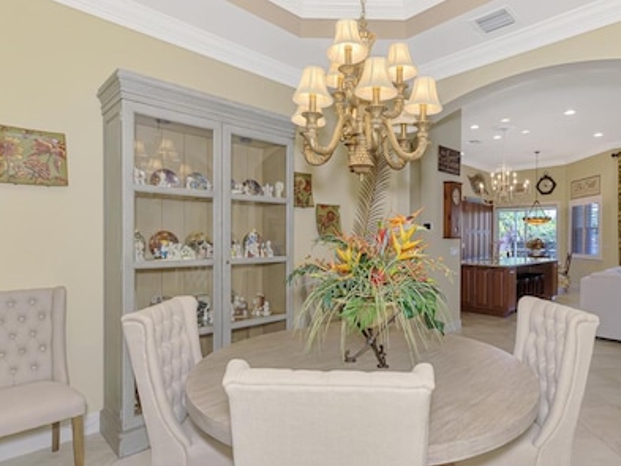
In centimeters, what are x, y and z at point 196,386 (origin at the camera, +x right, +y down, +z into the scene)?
(-40, 56, 158)

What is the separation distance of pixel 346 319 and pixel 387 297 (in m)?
0.19

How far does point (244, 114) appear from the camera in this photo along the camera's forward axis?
311cm

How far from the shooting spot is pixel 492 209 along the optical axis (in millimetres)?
9371

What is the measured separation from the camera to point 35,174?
105 inches

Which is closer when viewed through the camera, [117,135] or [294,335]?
[294,335]

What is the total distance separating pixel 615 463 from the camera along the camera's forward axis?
7.45 feet

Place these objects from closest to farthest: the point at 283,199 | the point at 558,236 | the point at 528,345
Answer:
1. the point at 528,345
2. the point at 283,199
3. the point at 558,236

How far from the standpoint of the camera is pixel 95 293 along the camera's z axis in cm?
288

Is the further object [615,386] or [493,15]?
[615,386]

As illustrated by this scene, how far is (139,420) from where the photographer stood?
2664mm

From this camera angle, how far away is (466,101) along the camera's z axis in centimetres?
359

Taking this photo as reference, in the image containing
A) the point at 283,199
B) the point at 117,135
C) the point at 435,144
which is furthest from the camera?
the point at 435,144

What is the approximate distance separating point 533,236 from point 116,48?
10053mm

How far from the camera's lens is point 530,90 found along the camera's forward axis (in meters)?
4.92

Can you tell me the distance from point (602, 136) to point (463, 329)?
189 inches

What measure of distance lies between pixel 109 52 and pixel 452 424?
119 inches

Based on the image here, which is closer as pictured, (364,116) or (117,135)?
(364,116)

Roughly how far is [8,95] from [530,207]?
10264mm

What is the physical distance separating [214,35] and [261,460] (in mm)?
3160

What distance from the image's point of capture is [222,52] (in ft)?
11.3

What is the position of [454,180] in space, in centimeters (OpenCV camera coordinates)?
(202, -72, 562)

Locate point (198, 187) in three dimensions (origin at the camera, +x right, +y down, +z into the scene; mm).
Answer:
(-757, -318, 3006)
